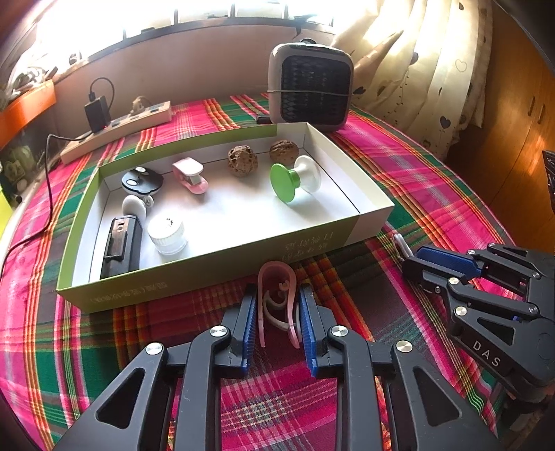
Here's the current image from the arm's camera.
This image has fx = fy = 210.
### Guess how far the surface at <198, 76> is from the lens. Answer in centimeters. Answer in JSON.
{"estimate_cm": 38.9}

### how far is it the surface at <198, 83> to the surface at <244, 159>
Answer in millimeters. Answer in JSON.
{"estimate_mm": 413}

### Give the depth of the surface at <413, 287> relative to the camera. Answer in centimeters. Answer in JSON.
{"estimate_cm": 13.4}

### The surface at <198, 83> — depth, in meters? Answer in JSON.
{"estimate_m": 0.402}

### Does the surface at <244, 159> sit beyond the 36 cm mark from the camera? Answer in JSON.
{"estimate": false}

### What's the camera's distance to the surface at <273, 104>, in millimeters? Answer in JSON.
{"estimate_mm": 245}

